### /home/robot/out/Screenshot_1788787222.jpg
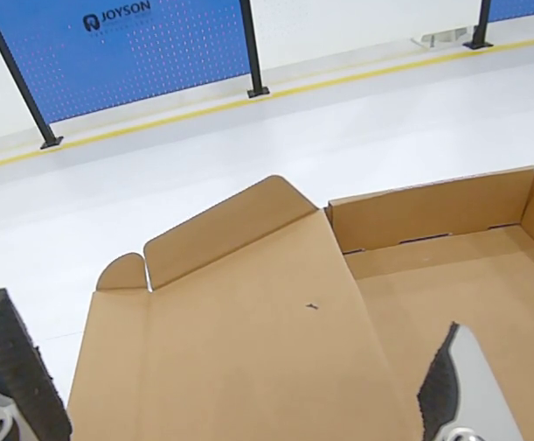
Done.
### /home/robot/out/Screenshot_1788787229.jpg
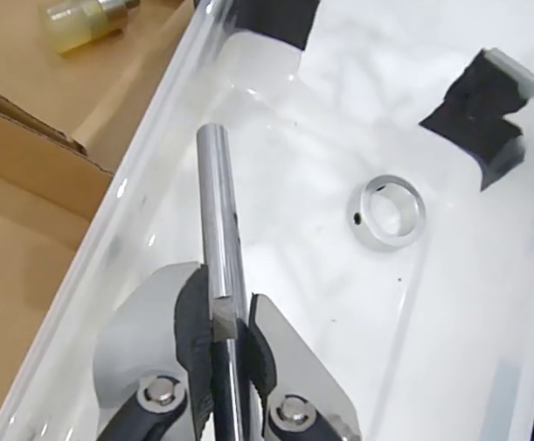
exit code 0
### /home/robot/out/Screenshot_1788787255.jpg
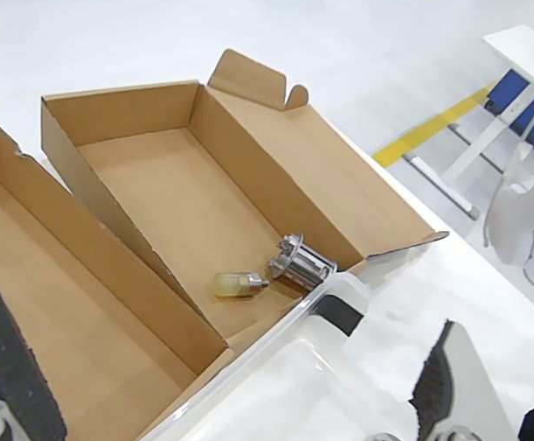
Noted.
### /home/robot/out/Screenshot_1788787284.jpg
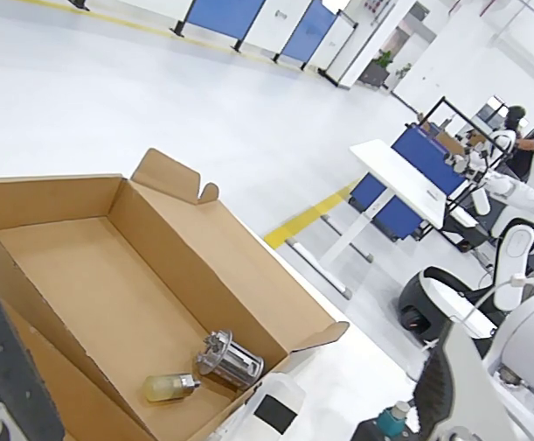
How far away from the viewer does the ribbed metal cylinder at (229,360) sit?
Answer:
about 43.0 centimetres
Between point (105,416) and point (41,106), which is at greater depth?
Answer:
point (41,106)
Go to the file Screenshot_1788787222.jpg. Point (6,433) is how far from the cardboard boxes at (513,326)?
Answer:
about 38.8 centimetres
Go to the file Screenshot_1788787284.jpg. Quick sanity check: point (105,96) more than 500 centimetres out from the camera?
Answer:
no
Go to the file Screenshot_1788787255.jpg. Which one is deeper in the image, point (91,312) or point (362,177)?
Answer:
point (362,177)
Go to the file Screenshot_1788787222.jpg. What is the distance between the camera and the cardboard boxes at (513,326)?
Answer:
about 35.6 centimetres
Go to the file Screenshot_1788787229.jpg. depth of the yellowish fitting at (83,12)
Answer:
about 24.8 centimetres
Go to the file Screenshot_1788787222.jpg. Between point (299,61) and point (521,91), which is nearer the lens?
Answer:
point (521,91)
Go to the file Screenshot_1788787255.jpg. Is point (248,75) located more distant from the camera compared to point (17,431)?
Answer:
yes
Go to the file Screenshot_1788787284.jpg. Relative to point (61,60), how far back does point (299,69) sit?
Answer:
about 455.1 centimetres
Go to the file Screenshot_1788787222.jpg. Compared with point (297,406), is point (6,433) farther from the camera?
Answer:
no
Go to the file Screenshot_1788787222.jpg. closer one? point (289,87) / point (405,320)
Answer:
point (405,320)
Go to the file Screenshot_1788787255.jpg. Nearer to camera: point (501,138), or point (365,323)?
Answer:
point (365,323)
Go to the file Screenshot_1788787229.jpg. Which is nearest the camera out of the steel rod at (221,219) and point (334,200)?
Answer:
the steel rod at (221,219)
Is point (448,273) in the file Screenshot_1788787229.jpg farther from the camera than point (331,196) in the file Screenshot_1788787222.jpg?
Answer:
no
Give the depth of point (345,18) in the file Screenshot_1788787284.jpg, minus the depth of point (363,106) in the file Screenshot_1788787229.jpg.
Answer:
653.6 centimetres
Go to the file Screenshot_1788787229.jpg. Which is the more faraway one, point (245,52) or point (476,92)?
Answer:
point (245,52)
